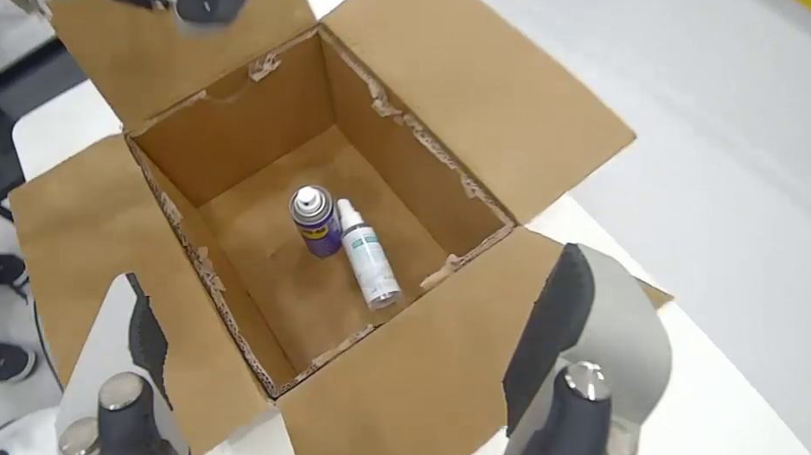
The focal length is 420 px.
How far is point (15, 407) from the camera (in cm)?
106.9
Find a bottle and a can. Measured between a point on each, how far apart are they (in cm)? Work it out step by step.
Bottle: pixel (367, 255), depth ≈ 45.5 cm
Can: pixel (313, 221), depth ≈ 41.3 cm
Difference in the image plane ≈ 6.4 cm
Depth difference = 45.5 − 41.3 = 4.2 cm
Total distance = √(difference in the image plane² + depth difference²) = √(6.4² + 4.2²) = 7.7 cm
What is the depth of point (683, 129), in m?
1.26
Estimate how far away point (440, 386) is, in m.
0.28
